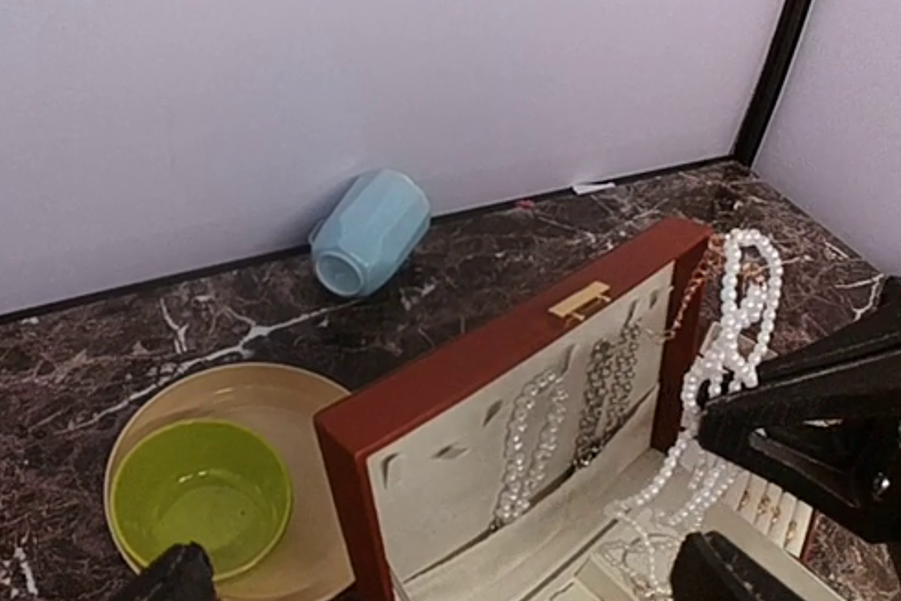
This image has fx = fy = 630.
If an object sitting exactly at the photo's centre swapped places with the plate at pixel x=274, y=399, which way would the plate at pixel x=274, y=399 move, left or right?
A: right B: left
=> A
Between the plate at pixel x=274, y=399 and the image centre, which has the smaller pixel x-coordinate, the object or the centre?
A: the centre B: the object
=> B
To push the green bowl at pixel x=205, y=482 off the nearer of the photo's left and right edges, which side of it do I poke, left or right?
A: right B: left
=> A
